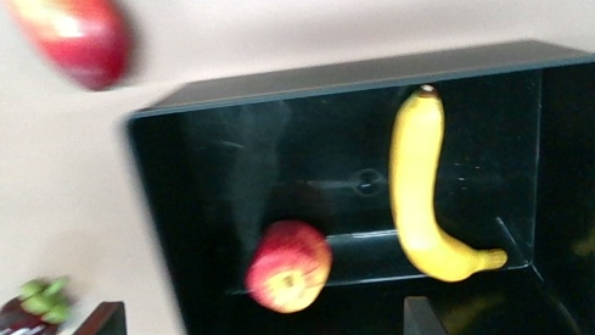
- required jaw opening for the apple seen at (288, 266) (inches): 2.6
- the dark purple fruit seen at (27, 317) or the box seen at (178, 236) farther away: dark purple fruit
